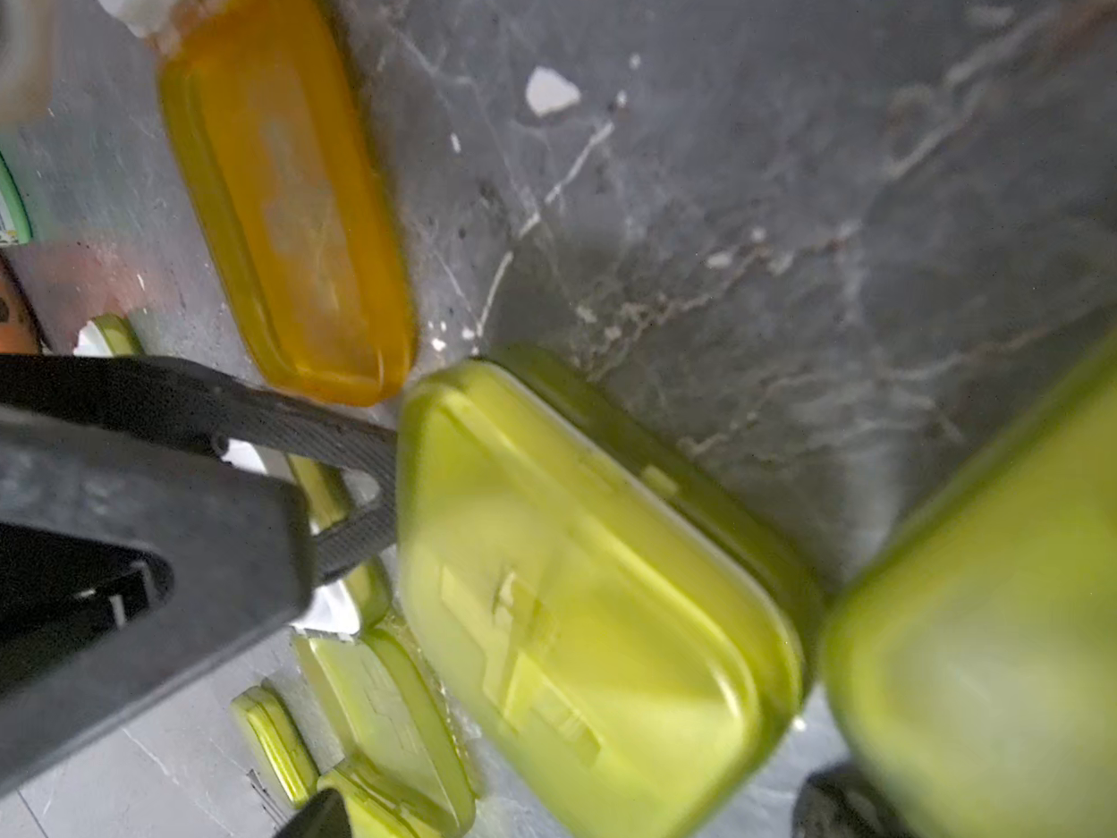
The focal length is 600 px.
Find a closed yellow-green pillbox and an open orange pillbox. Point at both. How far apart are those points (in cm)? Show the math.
Closed yellow-green pillbox: at (596, 605), depth ≈ 8.3 cm
Open orange pillbox: at (289, 195), depth ≈ 13.2 cm
Gap in the image plane ≈ 9.9 cm
Depth gap = 13.2 - 8.3 = 4.9 cm
Total distance = √(gap in the image plane² + depth gap²) = √(9.9² + 4.9²) = 11.0 cm
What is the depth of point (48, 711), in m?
0.074
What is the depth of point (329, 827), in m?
0.086
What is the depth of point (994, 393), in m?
0.062
